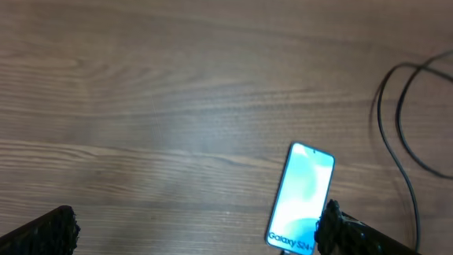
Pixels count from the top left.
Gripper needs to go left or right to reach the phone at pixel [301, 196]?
Right.
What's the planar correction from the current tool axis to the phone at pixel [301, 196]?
Right by 6.0 in, down by 7.5 in.
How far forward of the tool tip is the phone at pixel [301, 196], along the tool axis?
9.2 in.
